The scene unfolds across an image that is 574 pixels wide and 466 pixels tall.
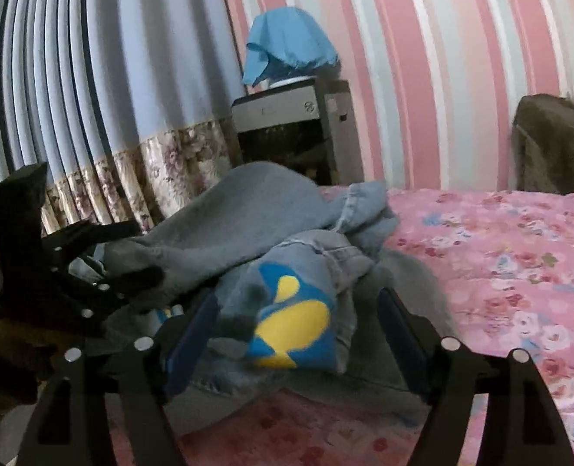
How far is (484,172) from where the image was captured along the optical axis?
30.93 inches

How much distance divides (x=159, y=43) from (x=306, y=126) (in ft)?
2.117

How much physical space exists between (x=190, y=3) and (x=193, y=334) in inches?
49.83

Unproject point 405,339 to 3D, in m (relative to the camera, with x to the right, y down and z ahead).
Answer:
(0.041, 0.038, 0.081)

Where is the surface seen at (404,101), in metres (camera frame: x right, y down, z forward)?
(0.442, -0.494, 0.844)

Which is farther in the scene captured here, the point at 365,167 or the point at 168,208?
the point at 365,167

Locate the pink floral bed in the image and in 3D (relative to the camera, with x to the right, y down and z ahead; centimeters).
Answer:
(512, 263), at (28.2, 4.4, 24.2)

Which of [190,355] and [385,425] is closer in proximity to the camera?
[190,355]

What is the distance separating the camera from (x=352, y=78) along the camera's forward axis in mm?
907

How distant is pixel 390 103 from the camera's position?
2.890ft

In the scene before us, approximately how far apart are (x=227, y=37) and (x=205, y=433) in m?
1.391

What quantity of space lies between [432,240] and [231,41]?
4.082 ft

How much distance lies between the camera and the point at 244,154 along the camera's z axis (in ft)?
3.199

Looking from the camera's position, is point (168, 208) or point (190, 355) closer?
point (190, 355)

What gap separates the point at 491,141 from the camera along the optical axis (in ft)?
2.348

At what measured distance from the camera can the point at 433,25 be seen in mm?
620

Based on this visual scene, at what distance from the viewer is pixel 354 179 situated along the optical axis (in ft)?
3.322

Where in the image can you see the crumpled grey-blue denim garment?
(280, 250)

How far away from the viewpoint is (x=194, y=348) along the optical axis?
0.084m
